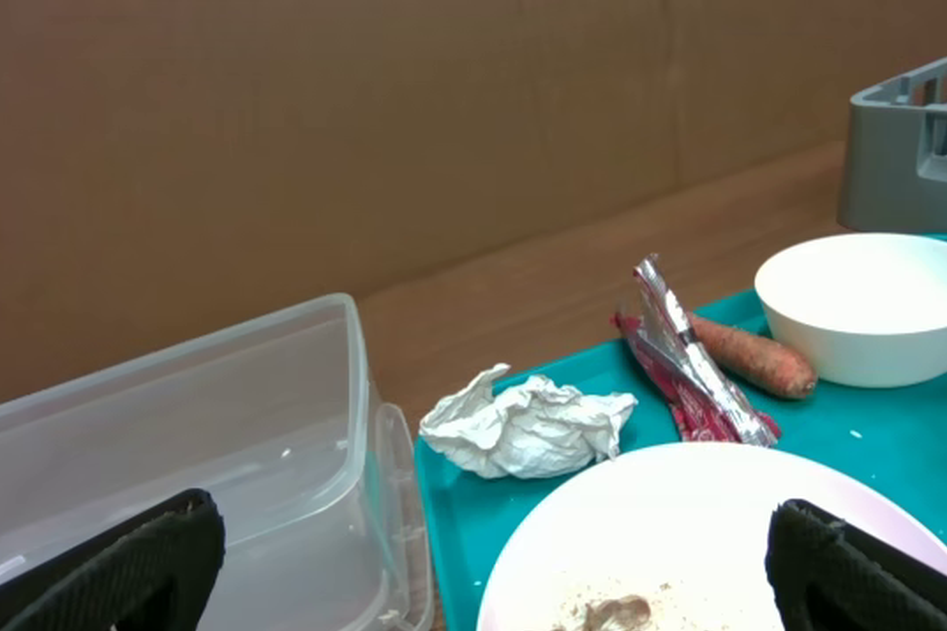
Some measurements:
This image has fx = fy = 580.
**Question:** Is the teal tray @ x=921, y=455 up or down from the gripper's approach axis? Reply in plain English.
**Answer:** Go down.

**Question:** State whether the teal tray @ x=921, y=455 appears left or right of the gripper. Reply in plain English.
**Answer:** Right, I think.

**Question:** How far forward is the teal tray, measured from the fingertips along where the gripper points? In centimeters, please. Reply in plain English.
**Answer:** 14.8cm or so.

